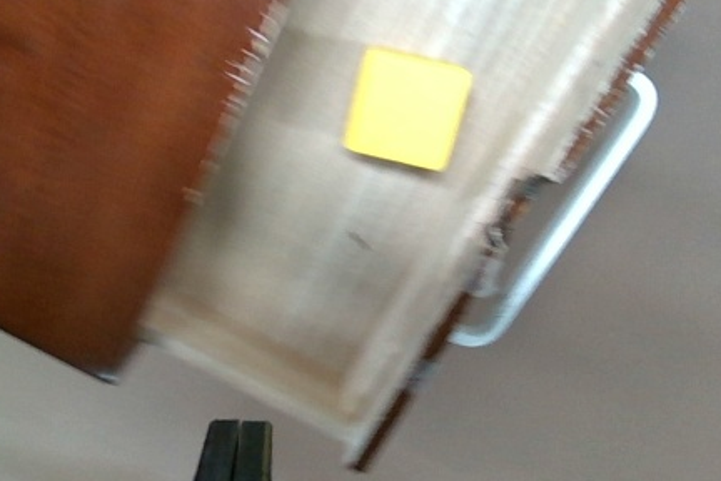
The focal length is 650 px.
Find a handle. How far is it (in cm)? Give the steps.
Location: (630, 126)
Opposite edges: (468, 347), (651, 86)
Span in pixels = √((651 − 468)² + (347 − 86)²) = 319 px
True span ≈ 16.1 cm
Depth = focal length × true span / span in pixels = 650 × 16.1 / 319 = 32.8 cm
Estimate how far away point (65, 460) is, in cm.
61.2
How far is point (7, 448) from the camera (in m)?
0.62
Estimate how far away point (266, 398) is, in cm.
35.9
